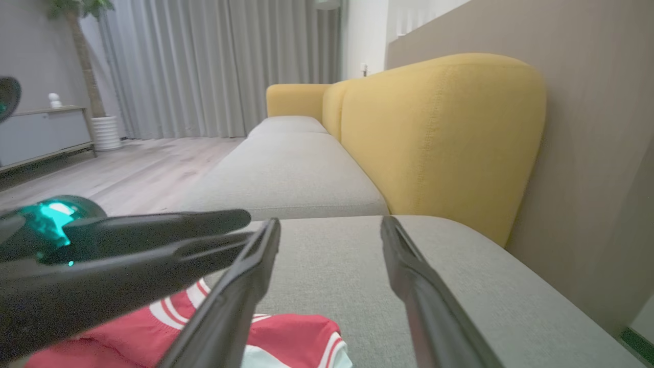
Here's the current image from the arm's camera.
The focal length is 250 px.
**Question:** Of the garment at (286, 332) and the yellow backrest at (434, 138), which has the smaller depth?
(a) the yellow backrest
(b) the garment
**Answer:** b

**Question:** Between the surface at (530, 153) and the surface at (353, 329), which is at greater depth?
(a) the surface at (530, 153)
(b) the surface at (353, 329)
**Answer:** a

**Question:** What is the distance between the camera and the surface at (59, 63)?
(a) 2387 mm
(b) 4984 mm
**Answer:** a

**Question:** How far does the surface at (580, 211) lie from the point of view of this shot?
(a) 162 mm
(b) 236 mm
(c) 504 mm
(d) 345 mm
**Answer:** c

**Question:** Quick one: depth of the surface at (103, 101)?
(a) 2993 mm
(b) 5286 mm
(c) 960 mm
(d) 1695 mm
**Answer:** a

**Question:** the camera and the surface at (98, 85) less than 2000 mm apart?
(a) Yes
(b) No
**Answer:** b

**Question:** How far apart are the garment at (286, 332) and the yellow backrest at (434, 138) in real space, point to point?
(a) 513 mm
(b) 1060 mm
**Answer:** a

